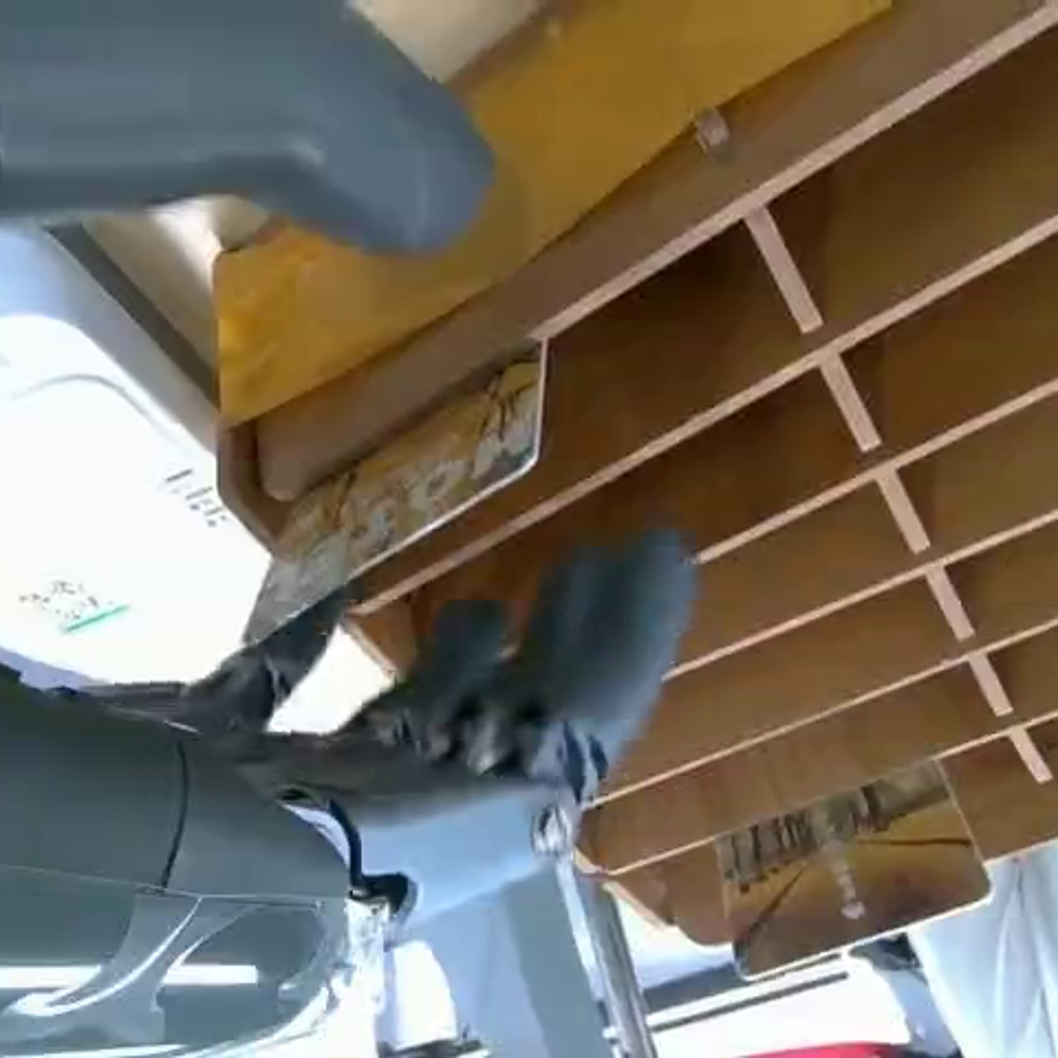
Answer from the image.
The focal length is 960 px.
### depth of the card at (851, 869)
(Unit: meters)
Maybe 0.194 m.

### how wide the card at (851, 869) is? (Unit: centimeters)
Best guess: 3.0 cm.

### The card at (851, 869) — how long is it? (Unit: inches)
2.0 in end to end.

